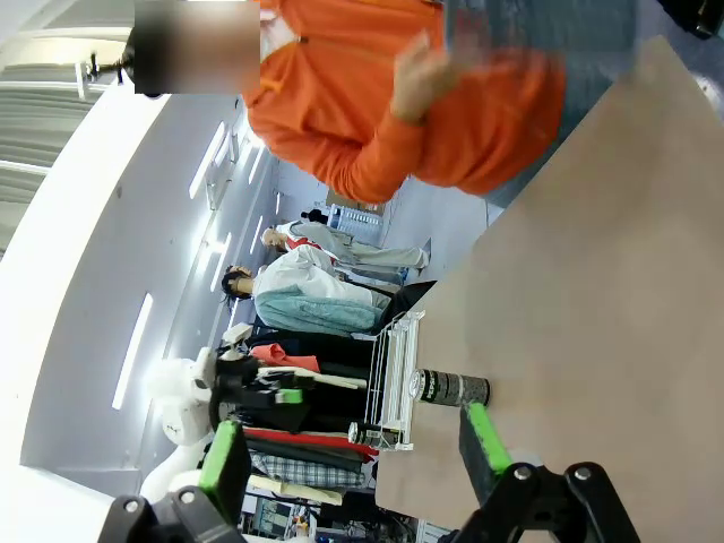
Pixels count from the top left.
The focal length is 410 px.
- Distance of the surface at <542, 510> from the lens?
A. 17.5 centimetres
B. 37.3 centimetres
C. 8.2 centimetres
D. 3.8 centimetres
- C. 8.2 centimetres
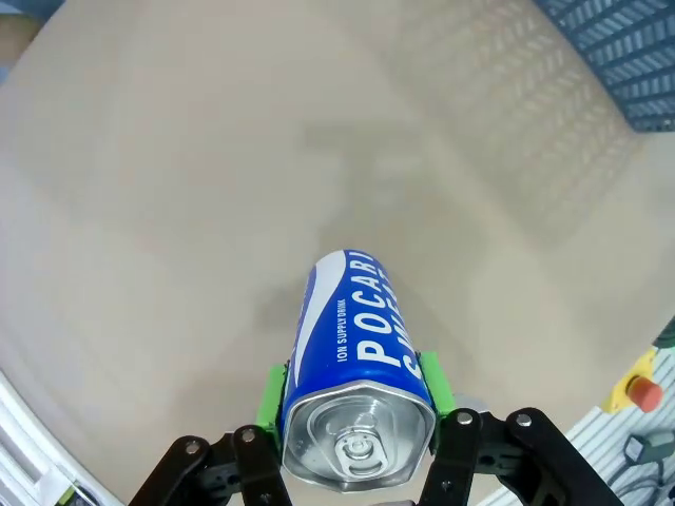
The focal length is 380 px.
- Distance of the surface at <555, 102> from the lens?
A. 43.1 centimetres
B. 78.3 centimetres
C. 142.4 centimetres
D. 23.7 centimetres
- D. 23.7 centimetres
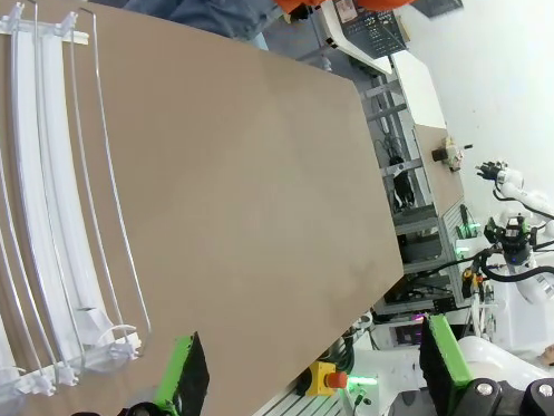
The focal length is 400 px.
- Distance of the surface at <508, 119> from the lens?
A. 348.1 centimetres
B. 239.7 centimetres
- A. 348.1 centimetres
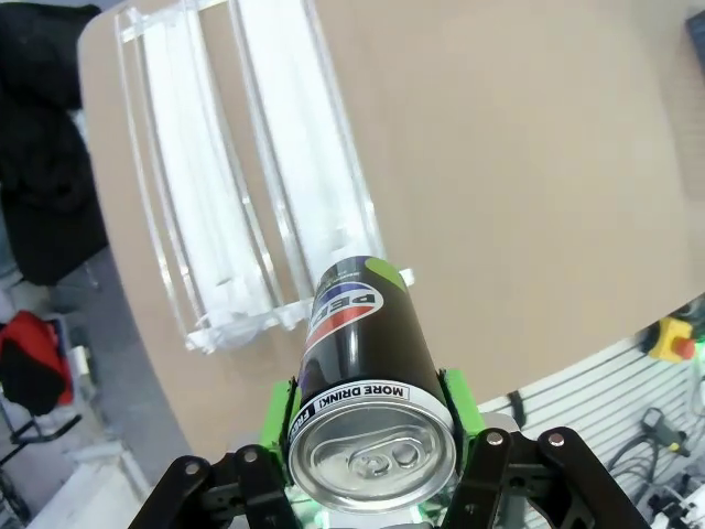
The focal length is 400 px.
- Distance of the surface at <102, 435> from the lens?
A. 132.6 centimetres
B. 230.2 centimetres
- A. 132.6 centimetres
